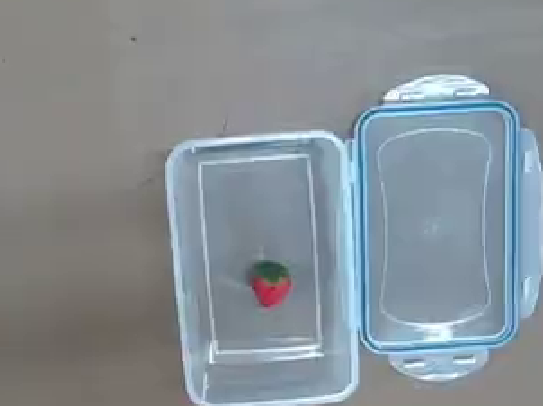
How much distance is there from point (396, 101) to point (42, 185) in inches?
11.46

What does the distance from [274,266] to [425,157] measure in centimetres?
14.9

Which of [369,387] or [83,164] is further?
[369,387]

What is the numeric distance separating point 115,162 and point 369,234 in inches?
8.37

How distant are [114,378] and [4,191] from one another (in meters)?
0.18

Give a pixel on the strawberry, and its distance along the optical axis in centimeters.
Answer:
(268,284), 54.7 centimeters

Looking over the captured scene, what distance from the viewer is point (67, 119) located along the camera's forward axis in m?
0.55

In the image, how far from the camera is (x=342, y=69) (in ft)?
1.82

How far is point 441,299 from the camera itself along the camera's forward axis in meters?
0.58

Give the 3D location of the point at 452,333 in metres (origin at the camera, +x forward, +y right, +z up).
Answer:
(0.585, 0.149, -0.108)

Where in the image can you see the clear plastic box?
(261,387)

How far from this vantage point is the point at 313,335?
0.58 metres

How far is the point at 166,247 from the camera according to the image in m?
0.57

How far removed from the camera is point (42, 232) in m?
0.56

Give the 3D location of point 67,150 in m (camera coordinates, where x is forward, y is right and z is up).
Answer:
(0.552, -0.164, 0.043)

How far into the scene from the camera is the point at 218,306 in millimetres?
574

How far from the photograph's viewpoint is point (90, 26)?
0.54m
